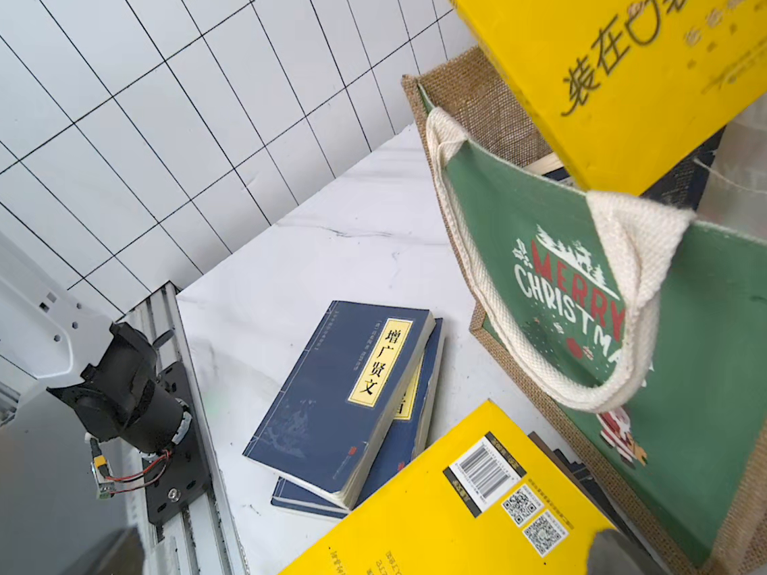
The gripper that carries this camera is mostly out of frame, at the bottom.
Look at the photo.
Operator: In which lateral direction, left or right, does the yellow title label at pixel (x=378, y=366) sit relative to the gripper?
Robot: I'd say right.
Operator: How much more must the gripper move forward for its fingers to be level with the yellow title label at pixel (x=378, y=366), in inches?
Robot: Roughly 11.6 in.
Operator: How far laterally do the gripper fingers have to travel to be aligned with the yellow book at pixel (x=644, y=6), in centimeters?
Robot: Roughly 10.5 cm right for the yellow book at pixel (x=644, y=6).
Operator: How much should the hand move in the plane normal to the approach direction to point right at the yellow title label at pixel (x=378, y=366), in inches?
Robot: In the gripper frame, pointing the fingers straight at the yellow title label at pixel (x=378, y=366) calls for a shift of 0.5 in right and 6.4 in down.
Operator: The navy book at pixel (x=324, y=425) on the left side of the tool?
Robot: yes
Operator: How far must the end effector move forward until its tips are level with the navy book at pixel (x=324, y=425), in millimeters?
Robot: The navy book at pixel (x=324, y=425) is 256 mm ahead.
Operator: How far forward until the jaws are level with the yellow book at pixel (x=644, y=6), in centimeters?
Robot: Looks like 13.7 cm.
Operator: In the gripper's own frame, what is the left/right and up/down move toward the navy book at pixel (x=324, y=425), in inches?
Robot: The in-plane displacement from the gripper axis to the navy book at pixel (x=324, y=425) amounts to 1.5 in left and 7.7 in down.
